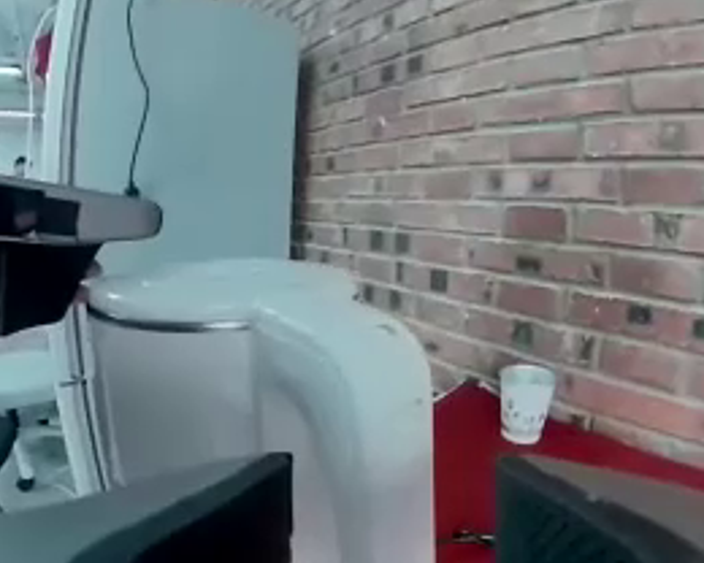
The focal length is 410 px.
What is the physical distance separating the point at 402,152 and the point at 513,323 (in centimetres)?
39.0

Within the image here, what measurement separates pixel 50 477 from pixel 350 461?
6.026 feet

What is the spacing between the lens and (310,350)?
0.12 m

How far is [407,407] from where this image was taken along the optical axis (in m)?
0.12

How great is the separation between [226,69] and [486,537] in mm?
933

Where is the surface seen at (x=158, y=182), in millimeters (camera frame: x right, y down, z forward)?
(-394, -197, 778)

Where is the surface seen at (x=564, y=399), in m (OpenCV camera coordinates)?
(0.311, 0.177, 0.546)

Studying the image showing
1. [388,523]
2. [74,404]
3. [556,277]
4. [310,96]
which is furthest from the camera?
[310,96]

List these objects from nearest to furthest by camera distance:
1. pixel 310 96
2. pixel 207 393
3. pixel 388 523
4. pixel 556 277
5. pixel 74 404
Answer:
1. pixel 388 523
2. pixel 207 393
3. pixel 556 277
4. pixel 74 404
5. pixel 310 96

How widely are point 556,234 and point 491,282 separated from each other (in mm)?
138

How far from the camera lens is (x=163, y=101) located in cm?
74.9

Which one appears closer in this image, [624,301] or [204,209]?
[624,301]

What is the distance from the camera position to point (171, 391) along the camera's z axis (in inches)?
5.91

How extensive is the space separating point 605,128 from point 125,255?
85.9 centimetres

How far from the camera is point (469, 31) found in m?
0.61

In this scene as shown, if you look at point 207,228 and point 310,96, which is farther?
point 310,96

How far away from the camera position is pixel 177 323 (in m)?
0.14

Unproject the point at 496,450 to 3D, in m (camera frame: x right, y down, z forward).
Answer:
(0.181, 0.217, 0.479)

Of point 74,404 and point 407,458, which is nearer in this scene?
point 407,458

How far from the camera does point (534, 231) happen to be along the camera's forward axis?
568 mm

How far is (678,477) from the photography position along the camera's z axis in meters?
0.39

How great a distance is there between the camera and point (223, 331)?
0.14m

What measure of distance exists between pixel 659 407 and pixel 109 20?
1122 millimetres
